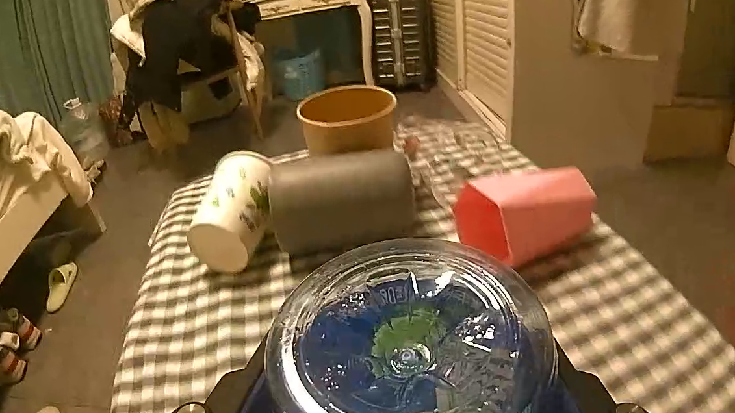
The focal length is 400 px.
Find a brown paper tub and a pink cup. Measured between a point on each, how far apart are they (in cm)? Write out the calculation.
Brown paper tub: at (342, 125), depth ≈ 30.2 cm
Pink cup: at (526, 215), depth ≈ 24.9 cm
Difference in the image plane ≈ 14.7 cm
Depth difference = 30.2 − 24.9 = 5.3 cm
Distance = √(difference in the image plane² + depth difference²) = √(14.7² + 5.3²) = 15.6 cm
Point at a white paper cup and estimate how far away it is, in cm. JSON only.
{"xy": [230, 221], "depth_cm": 26.8}
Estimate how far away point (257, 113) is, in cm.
183.3
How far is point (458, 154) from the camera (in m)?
0.43
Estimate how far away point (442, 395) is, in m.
0.08
